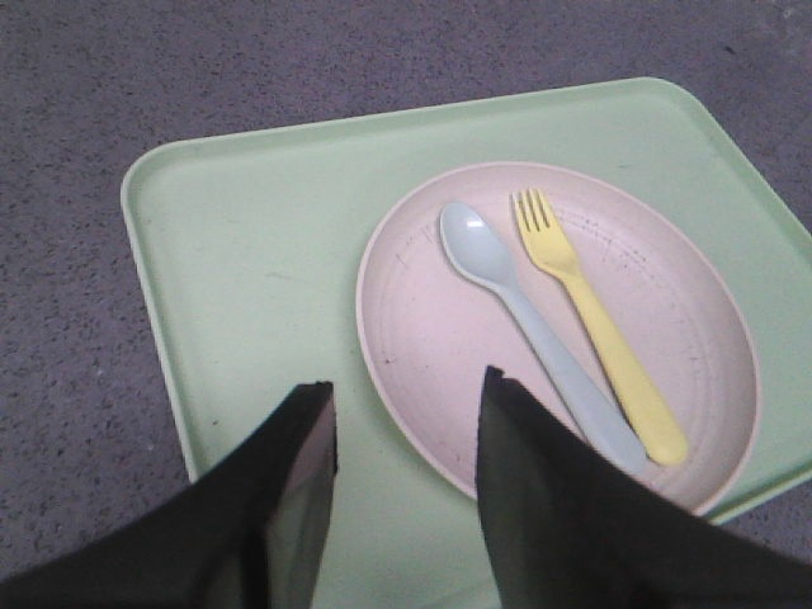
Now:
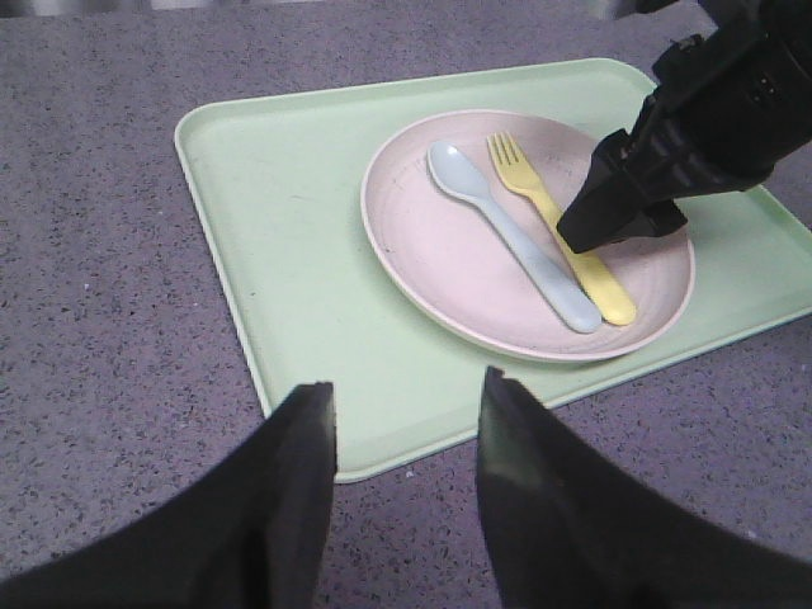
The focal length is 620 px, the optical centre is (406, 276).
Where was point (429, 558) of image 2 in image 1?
out of view
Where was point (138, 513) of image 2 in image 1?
out of view
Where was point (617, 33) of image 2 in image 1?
[665, 36]
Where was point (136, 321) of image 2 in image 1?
[65, 465]
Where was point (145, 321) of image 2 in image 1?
[76, 464]
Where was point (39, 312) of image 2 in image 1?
out of view
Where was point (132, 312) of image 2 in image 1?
[61, 451]
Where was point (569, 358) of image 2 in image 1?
hidden
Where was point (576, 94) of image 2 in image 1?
[616, 124]
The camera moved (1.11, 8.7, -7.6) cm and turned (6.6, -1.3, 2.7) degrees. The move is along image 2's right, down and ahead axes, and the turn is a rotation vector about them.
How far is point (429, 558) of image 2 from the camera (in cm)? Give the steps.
Match in image 1: out of view, so can't triangulate
Estimated depth: about 26.6 cm
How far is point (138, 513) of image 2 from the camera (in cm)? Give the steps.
Match in image 1: out of view, so can't triangulate
Estimated depth: about 25.8 cm
